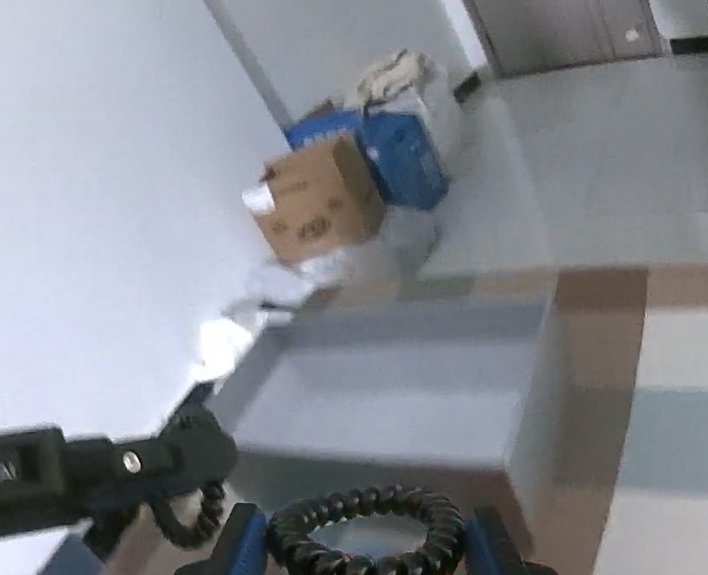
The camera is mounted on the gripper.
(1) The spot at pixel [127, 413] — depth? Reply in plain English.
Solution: The distance between the lens and the spot at pixel [127, 413] is 1056 millimeters.
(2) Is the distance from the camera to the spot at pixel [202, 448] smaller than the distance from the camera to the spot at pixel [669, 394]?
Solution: Yep
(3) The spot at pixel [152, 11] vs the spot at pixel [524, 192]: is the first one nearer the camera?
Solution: Yep
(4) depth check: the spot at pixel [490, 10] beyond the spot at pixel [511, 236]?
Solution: Yep
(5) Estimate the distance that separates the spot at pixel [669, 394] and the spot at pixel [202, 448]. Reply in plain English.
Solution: The straight-line distance between the spot at pixel [669, 394] and the spot at pixel [202, 448] is 214 millimeters.
